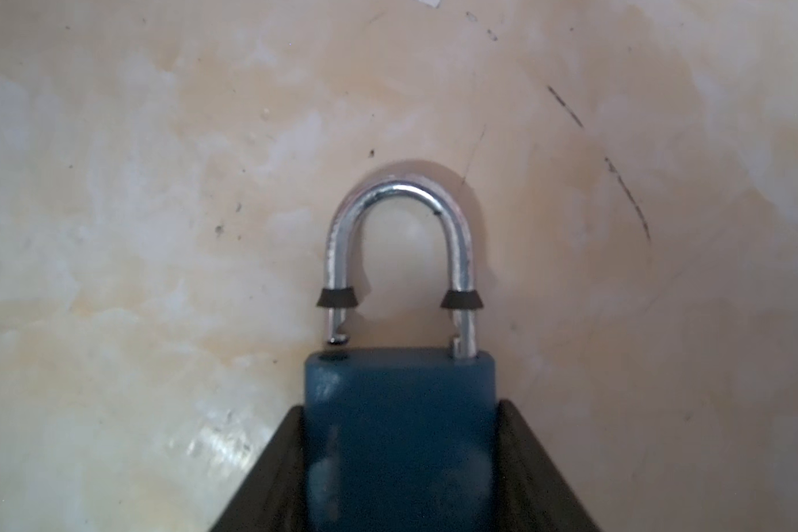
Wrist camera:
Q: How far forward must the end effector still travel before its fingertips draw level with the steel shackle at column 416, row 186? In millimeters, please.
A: About 29mm along the axis.
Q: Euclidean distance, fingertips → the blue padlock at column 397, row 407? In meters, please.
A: 0.017m, roughly.
